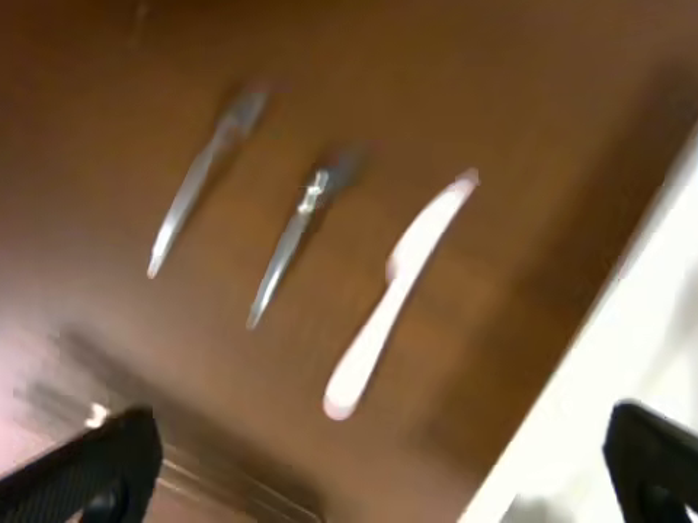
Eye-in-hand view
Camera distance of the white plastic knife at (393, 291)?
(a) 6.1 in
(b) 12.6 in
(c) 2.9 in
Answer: b
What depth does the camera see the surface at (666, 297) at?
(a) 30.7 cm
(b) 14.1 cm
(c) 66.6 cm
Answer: a
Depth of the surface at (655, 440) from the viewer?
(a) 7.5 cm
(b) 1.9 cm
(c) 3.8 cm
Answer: a
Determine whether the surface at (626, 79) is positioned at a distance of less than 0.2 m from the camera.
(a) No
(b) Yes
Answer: a
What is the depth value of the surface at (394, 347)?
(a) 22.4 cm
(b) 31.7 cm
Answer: b
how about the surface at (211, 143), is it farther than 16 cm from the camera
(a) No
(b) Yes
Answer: b
